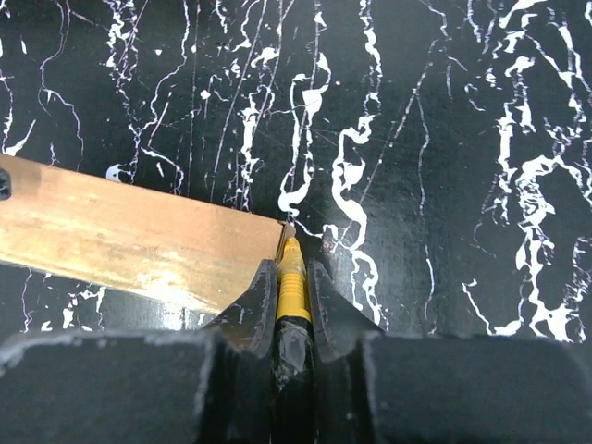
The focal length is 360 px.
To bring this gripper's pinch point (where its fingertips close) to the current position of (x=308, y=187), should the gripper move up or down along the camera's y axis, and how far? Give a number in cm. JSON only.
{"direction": "up", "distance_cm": 4.8}

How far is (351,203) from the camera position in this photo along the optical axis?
266 millimetres

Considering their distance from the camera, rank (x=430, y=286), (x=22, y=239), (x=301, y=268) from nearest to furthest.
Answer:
1. (x=301, y=268)
2. (x=22, y=239)
3. (x=430, y=286)

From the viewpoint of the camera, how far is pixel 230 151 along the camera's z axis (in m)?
0.268

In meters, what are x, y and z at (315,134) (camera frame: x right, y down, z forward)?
(0.012, -0.068, 0.268)

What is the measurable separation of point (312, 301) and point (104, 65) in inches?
10.52

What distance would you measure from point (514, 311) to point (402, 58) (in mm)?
204

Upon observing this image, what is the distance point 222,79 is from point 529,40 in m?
0.232

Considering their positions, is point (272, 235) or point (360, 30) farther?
point (360, 30)

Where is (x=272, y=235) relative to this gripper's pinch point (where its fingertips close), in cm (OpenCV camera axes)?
(-1.1, -1.5, 2.6)

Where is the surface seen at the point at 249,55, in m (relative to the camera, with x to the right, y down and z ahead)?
(-0.038, -0.128, 0.270)

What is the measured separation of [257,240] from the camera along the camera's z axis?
17.4 cm

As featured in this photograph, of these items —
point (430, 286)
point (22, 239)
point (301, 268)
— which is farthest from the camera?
point (430, 286)

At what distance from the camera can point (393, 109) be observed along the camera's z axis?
26.8cm

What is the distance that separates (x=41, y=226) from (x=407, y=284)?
0.227 meters

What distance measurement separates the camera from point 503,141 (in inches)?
10.50

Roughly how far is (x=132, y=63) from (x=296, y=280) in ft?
0.779

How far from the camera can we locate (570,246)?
264 mm

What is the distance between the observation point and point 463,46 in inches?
10.59

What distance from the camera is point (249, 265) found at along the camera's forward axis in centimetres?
17.2

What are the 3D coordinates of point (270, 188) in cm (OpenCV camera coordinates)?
(-2.1, -2.8, 26.7)

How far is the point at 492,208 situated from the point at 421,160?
0.208ft

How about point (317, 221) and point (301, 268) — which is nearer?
point (301, 268)

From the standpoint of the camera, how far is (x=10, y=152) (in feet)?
0.884

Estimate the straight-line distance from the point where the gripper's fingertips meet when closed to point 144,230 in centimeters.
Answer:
7.8

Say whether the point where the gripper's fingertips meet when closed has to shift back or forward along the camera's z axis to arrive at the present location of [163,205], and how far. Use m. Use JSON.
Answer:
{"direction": "forward", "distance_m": 0.026}

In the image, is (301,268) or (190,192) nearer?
(301,268)
